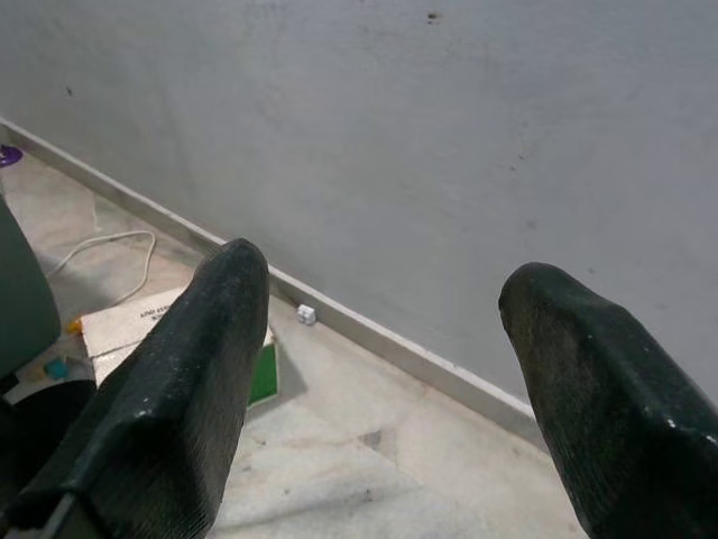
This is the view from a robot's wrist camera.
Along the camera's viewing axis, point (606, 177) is 50 centimetres out.
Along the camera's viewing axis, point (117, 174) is 116 centimetres out.
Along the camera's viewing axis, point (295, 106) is 69 centimetres out.
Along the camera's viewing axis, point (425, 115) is 57 centimetres out.
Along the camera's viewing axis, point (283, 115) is 72 centimetres out.
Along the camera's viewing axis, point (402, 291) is 81 centimetres out.
